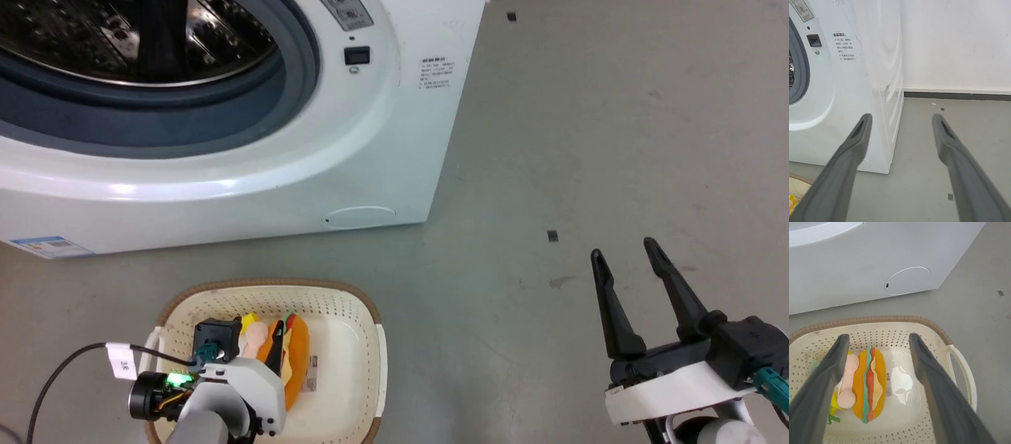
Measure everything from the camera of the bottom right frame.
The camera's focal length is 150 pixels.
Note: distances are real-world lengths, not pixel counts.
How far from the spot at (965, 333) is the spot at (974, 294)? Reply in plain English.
The segment joining the spot at (974, 294) and the spot at (965, 333) has a length of 14.4 cm.
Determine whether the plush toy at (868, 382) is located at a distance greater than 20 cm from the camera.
yes
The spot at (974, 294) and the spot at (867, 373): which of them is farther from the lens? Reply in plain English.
Comparing the spot at (867, 373) and the spot at (974, 294), the more distant object is the spot at (974, 294).
